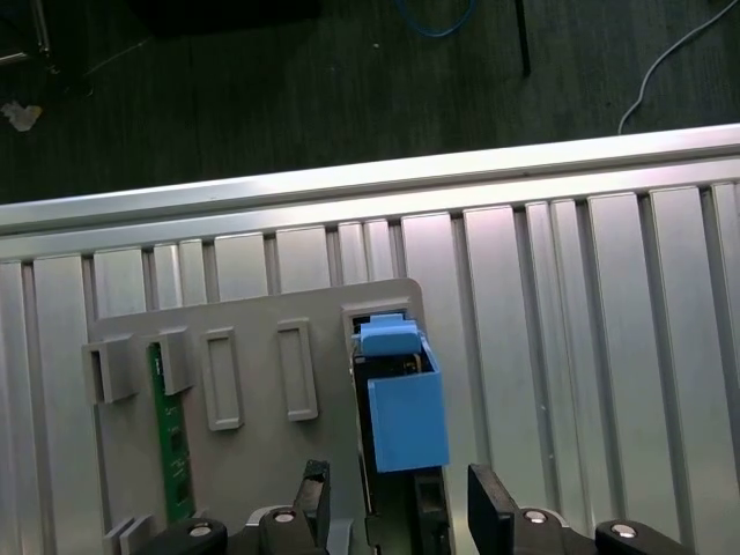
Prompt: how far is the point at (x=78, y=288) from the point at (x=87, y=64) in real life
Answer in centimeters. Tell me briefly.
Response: Roughly 112.3 centimeters in a straight line.

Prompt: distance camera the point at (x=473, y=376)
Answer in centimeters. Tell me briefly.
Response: Estimated at 28.7 centimeters.

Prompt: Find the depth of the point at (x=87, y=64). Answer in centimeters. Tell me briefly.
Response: Somewhere near 112.3 centimeters.

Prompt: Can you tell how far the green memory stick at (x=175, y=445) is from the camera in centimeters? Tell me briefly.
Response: I'd say 26.4 centimeters.

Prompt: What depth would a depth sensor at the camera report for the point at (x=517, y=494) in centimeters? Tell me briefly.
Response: Roughly 28.3 centimeters from the viewpoint.

